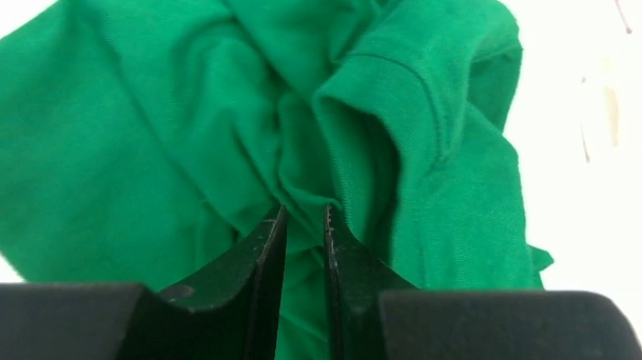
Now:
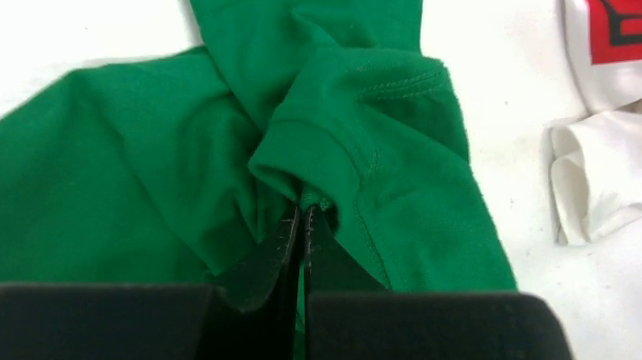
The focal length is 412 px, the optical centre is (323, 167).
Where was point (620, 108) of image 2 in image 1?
out of view
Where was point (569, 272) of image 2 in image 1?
[598, 208]
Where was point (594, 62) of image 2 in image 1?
out of view
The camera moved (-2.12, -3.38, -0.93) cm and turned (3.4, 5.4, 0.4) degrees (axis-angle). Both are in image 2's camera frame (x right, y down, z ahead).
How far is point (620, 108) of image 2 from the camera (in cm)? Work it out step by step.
Match in image 1: out of view, so can't triangulate
Depth ≈ 29.2 cm
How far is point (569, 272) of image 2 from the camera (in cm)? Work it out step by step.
Match in image 1: (598, 208)
Lens distortion: small
With the camera's turn undone = (598, 208) rotated by (-3.4, -5.4, -0.4) degrees = (547, 228)
Parallax in y = 228 - 272 = -44 px
Pixels from centre = 228 - 167 = 61 px
Depth = (focal length × move down - pixels from centre × move ahead) / parallax = (412 × (-3.38) - 61 × (-0.93)) / (-44) = (-1392.56 - (-56.73)) / (-44) = -1335.83 / (-44) = 30.4 cm
